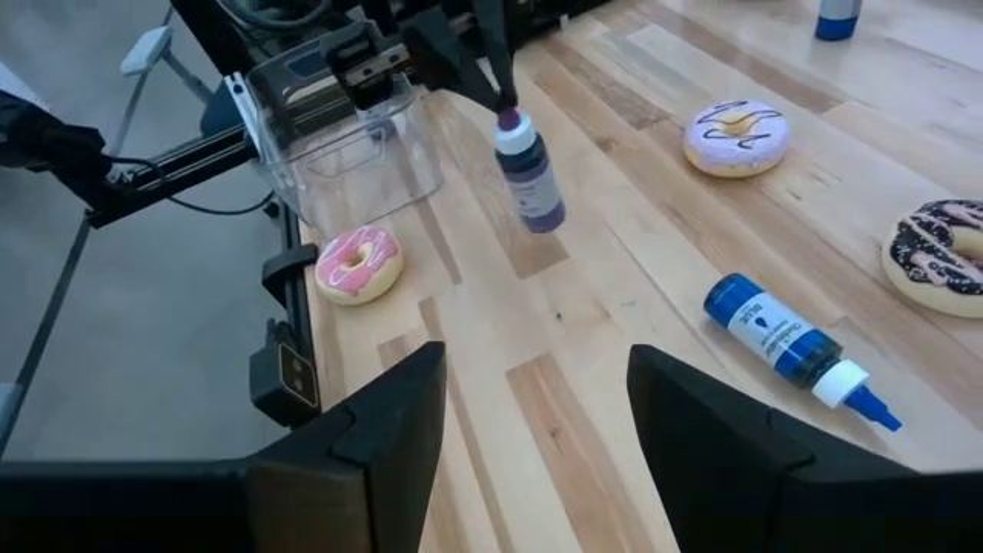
<question>what depth is the donut at <734, 146> at</question>
<answer>I'd say 410 mm.</answer>
<question>Work out how far left or right the donut at <734, 146> is from the claw.</question>
<answer>190 mm to the right.</answer>
<question>How far away from the fingertips is the bottle at <800, 352>?</question>
<answer>The gap is 244 mm.</answer>
<question>Tell me the up/down offset of the donut at <734, 146> relative to the end effector's line of sight in the wrist image.</question>
<answer>Moving 15 mm up aligns it.</answer>
